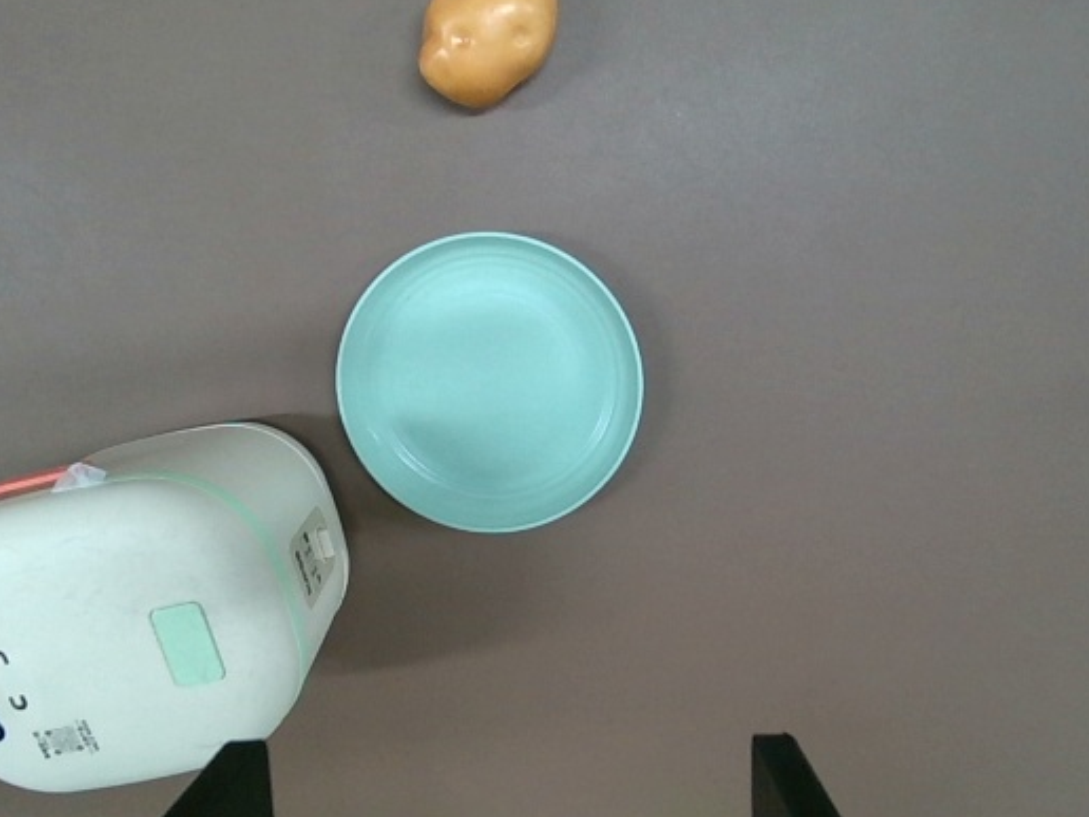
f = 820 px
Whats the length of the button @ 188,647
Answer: 1.6 in.
